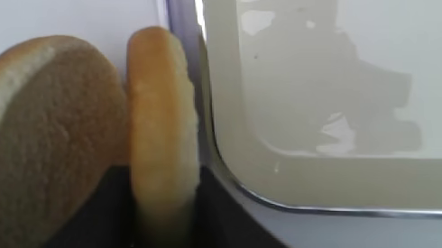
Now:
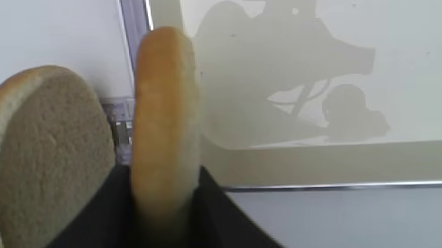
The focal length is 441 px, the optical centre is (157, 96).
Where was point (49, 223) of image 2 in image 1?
hidden
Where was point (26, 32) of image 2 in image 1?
out of view
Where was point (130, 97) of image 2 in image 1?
hidden
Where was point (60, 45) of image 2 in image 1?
[77, 16]
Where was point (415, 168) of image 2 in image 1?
out of view
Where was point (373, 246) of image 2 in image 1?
out of view
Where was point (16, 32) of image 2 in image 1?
out of view
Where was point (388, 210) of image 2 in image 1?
out of view
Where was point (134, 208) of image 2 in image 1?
on the gripper
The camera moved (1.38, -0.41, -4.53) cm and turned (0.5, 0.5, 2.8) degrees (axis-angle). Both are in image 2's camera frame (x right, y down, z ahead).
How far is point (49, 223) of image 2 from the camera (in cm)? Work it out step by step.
Match in image 1: hidden, so can't triangulate
Estimated depth ≈ 18.2 cm
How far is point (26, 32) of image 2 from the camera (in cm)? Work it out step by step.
Match in image 1: out of view, so can't triangulate
Estimated depth ≈ 23.8 cm
